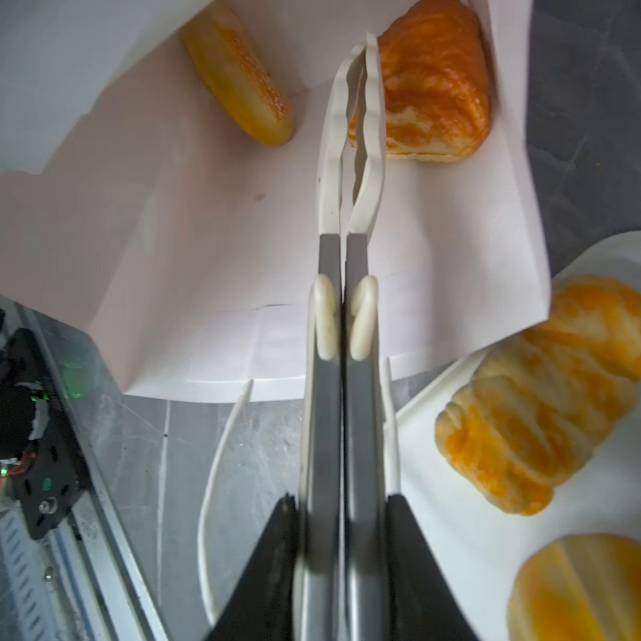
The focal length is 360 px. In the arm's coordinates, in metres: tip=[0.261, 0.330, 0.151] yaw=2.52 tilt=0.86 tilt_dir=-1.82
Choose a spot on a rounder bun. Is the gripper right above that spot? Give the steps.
Rounder bun: at (606, 588)
Spot straight below the gripper: (334, 514)
Gap right in the picture: about 0.075 m
Gap up in the picture: about -0.038 m
Picture right, in the arm's axes = (cos(yaw), sin(yaw)) = (cos(2.52), sin(2.52)) = (-0.813, 0.582)
Picture up, in the arm's axes = (-sin(yaw), cos(yaw)) = (-0.582, -0.813)
Move = gap right * picture right + gap up * picture up = 0.075 * (-0.813, 0.582) + (-0.038) * (-0.582, -0.813) = (-0.039, 0.075) m
Target = tip + move = (0.261, 0.330) + (-0.039, 0.075) = (0.222, 0.405) m
Length of the move = sqrt((-0.039)^2 + 0.075^2) = 0.085 m
Lined up (within 0.02 m)? 0.085 >= 0.02, so no
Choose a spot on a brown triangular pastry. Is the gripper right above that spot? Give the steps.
Brown triangular pastry: at (428, 94)
Spot straight below the gripper: (334, 514)
Gap right in the picture: about 0.031 m
Gap up in the picture: about 0.164 m
Picture right, in the arm's axes = (cos(yaw), sin(yaw)) = (cos(2.52), sin(2.52)) = (-0.813, 0.582)
Picture up, in the arm's axes = (-sin(yaw), cos(yaw)) = (-0.582, -0.813)
Move = gap right * picture right + gap up * picture up = 0.031 * (-0.813, 0.582) + 0.164 * (-0.582, -0.813) = (-0.121, -0.115) m
Target = tip + move = (0.261, 0.330) + (-0.121, -0.115) = (0.140, 0.215) m
Length of the move = sqrt((-0.121)^2 + (-0.115)^2) = 0.167 m
Lined up (within 0.02 m)? 0.167 >= 0.02, so no
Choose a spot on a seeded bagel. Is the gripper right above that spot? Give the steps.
Seeded bagel: at (240, 83)
Spot straight below the gripper: (334, 514)
Gap right in the picture: about -0.084 m
Gap up in the picture: about 0.222 m
Picture right, in the arm's axes = (cos(yaw), sin(yaw)) = (cos(2.52), sin(2.52)) = (-0.813, 0.582)
Picture up, in the arm's axes = (-sin(yaw), cos(yaw)) = (-0.582, -0.813)
Move = gap right * picture right + gap up * picture up = -0.084 * (-0.813, 0.582) + 0.222 * (-0.582, -0.813) = (-0.061, -0.229) m
Target = tip + move = (0.261, 0.330) + (-0.061, -0.229) = (0.200, 0.101) m
Length of the move = sqrt((-0.061)^2 + (-0.229)^2) = 0.237 m
Lined up (within 0.02 m)? 0.237 >= 0.02, so no
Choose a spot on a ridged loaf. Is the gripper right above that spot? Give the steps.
Ridged loaf: at (539, 399)
Spot straight below the gripper: (334, 514)
Gap right in the picture: about 0.062 m
Gap up in the picture: about 0.031 m
Picture right, in the arm's axes = (cos(yaw), sin(yaw)) = (cos(2.52), sin(2.52)) = (-0.813, 0.582)
Picture up, in the arm's axes = (-sin(yaw), cos(yaw)) = (-0.582, -0.813)
Move = gap right * picture right + gap up * picture up = 0.062 * (-0.813, 0.582) + 0.031 * (-0.582, -0.813) = (-0.068, 0.011) m
Target = tip + move = (0.261, 0.330) + (-0.068, 0.011) = (0.193, 0.341) m
Length of the move = sqrt((-0.068)^2 + 0.011^2) = 0.069 m
Lined up (within 0.02 m)? 0.069 >= 0.02, so no
